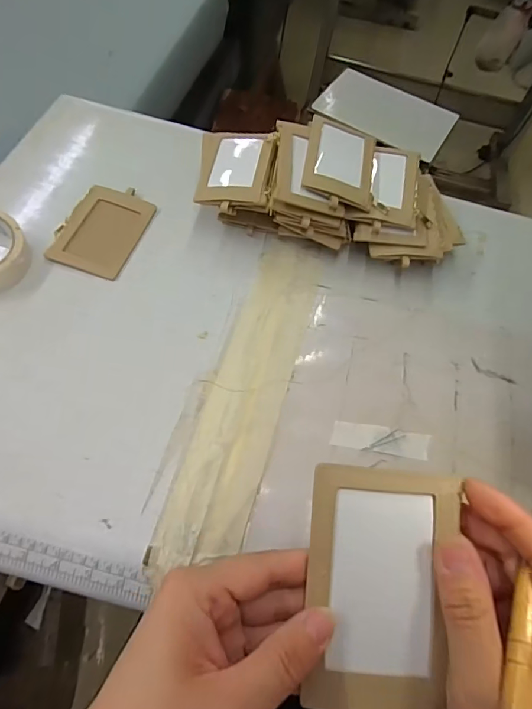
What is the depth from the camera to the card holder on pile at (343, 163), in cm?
46.0
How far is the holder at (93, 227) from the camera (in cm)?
47.4
